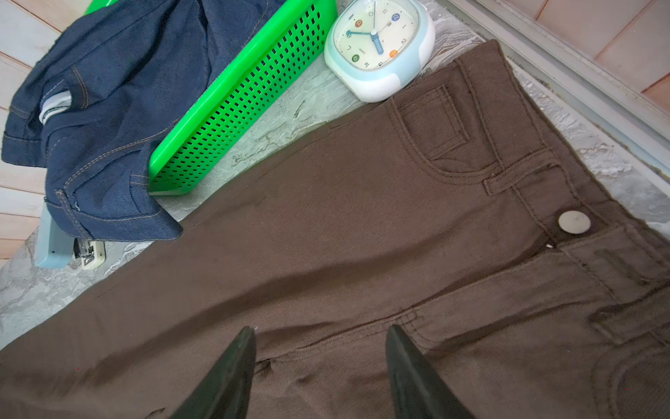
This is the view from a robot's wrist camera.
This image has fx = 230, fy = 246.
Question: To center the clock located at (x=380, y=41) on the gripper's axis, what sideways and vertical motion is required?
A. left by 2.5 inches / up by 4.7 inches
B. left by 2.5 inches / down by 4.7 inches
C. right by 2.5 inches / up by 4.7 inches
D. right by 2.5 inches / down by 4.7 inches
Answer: C

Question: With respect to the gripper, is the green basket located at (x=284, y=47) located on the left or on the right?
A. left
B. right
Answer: A

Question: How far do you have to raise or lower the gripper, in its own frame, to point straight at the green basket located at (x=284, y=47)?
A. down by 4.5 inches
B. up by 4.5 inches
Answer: B

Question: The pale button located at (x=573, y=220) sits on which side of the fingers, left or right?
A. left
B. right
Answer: B

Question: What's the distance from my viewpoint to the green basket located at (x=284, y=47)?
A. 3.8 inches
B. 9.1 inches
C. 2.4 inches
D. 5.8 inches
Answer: B

